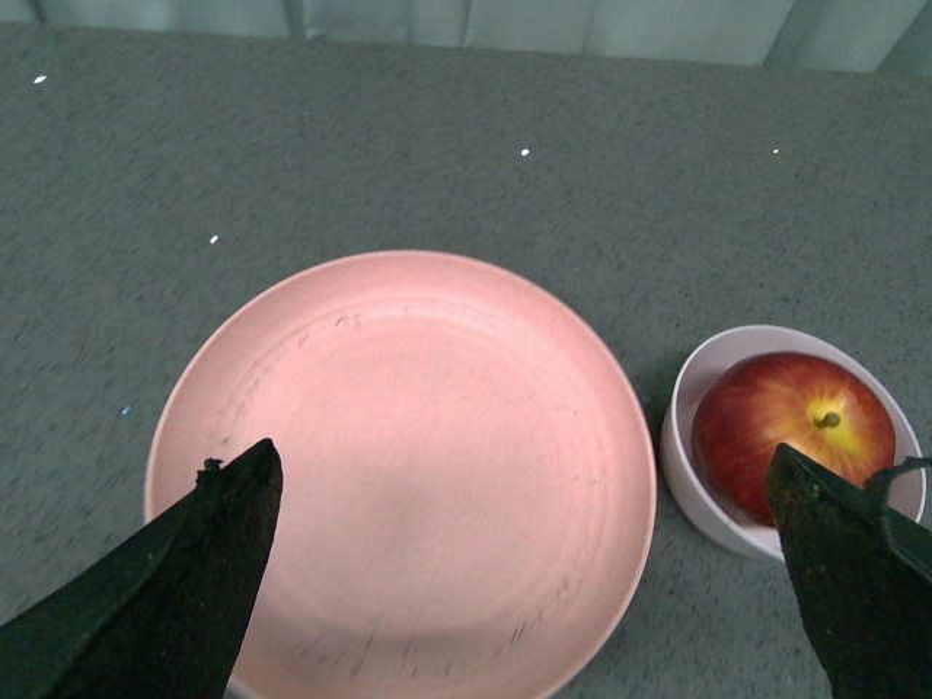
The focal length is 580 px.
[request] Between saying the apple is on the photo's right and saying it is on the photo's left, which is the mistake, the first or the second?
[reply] the second
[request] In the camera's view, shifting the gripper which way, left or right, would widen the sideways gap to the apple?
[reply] left
